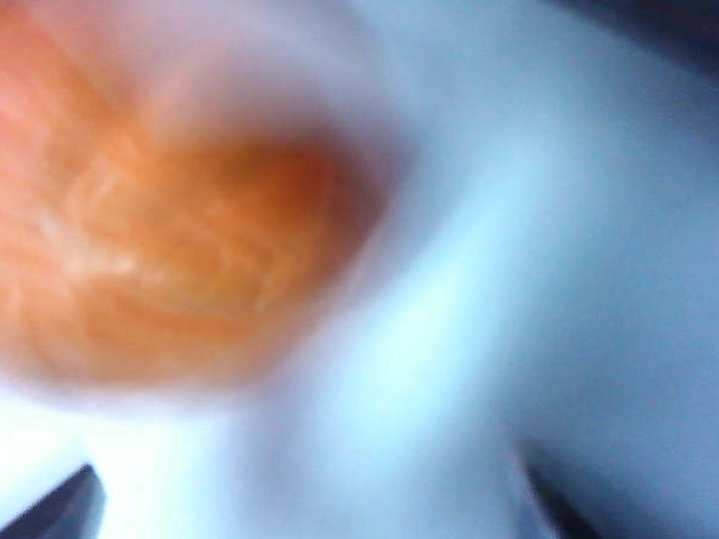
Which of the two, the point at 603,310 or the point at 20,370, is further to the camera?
the point at 20,370

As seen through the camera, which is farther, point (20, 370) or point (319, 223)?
point (20, 370)

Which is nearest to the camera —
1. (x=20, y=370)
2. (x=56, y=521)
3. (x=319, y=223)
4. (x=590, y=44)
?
(x=56, y=521)

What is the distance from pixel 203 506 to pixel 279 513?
2.2 cm

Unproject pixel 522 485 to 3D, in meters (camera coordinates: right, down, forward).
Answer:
(0.028, 0.037, 0.092)

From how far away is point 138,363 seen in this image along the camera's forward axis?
15.2 centimetres

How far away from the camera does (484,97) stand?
119mm

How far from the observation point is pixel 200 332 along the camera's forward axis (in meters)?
0.143

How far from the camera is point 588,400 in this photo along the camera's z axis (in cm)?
9.6

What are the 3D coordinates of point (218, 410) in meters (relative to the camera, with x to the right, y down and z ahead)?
(-0.035, 0.035, 0.136)

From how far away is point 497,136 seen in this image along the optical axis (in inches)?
4.54

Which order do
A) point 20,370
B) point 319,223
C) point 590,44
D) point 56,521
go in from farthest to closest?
point 20,370 → point 319,223 → point 590,44 → point 56,521

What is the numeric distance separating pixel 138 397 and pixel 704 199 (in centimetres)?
14.2

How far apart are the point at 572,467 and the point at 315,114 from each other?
10.0cm

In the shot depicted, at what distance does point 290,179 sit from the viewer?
0.456 ft

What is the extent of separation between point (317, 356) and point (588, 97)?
0.261 feet

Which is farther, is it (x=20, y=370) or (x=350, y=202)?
(x=20, y=370)

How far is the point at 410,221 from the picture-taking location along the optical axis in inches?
4.74

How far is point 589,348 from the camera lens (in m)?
0.097

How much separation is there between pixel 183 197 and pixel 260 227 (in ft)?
0.100

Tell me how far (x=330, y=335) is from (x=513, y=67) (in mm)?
72

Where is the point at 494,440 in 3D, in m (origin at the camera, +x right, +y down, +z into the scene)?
(0.025, 0.032, 0.102)

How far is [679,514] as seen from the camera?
0.086 m
